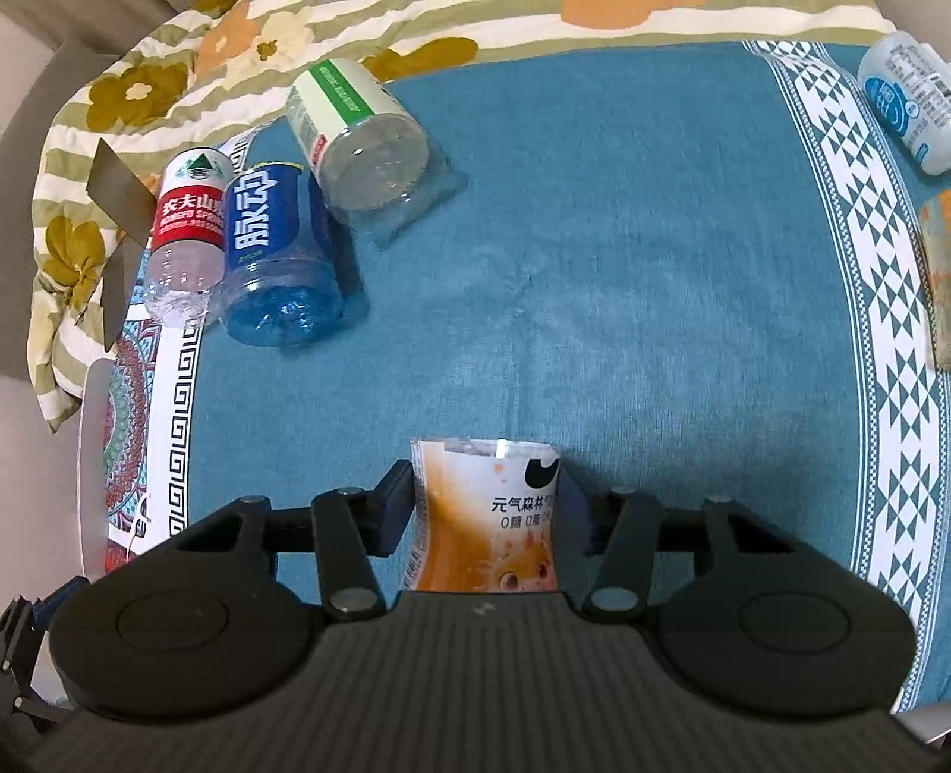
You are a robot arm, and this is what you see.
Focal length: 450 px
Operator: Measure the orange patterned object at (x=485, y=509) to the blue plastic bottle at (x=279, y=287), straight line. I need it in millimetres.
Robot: That's roughly 139 millimetres.
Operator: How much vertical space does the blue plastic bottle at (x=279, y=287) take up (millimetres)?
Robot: It's 61 millimetres tall.
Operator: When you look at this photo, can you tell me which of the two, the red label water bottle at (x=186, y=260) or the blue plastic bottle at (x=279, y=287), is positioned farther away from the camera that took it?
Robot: That would be the red label water bottle.
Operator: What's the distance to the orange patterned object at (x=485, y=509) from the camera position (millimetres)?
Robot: 117 millimetres, roughly.
